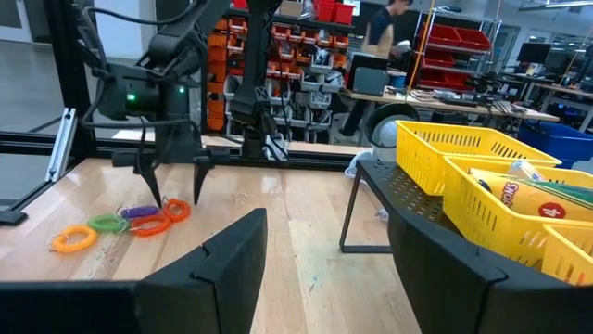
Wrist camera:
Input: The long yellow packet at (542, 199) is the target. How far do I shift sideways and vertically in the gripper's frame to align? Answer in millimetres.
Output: You'd move 173 millimetres right and 44 millimetres down.
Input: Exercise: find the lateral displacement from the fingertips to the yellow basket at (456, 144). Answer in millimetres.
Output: Around 209 millimetres right.
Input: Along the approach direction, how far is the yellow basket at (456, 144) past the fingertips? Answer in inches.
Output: About 11.9 inches along the axis.
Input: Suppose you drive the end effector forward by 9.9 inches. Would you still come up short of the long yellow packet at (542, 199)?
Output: No.
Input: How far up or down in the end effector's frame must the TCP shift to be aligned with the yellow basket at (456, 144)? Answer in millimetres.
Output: Go 58 millimetres down.
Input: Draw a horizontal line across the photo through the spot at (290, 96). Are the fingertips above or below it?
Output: In the photo, the fingertips are below the spot at (290, 96).
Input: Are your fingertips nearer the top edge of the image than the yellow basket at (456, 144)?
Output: No.
